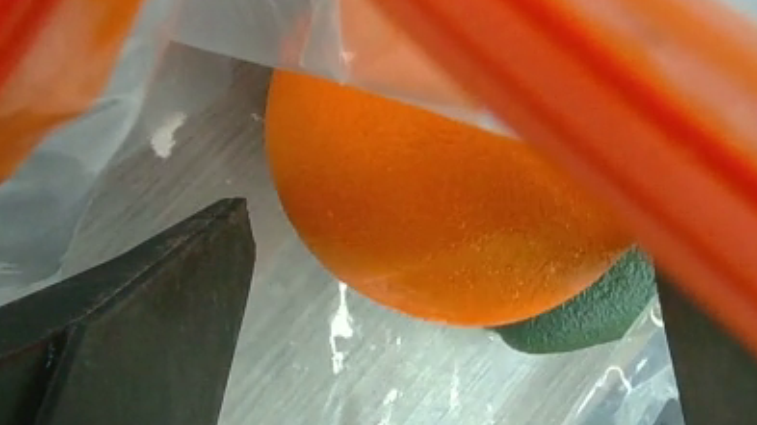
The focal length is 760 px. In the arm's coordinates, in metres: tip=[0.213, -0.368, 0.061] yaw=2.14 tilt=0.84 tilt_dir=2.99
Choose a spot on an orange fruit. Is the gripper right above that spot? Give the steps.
Orange fruit: pixel (434, 214)
Going straight down, the gripper lands at: (451, 218)
Error right in the image: about -0.013 m
Error up in the image: about 0.009 m
Image right, in the arm's axes = (cos(yaw), sin(yaw)) = (cos(2.14), sin(2.14)) = (-0.539, 0.842)
Image up, in the arm's axes = (-sin(yaw), cos(yaw)) = (-0.842, -0.539)
Move = error right * image right + error up * image up = -0.013 * (-0.539, 0.842) + 0.009 * (-0.842, -0.539) = (-0.001, -0.016) m
New position = tip + move = (0.213, -0.368) + (-0.001, -0.016) = (0.212, -0.384) m
Distance to move = sqrt((-0.001)^2 + (-0.016)^2) = 0.016 m
Lined up (within 0.02 m)? 0.016 < 0.02, so yes
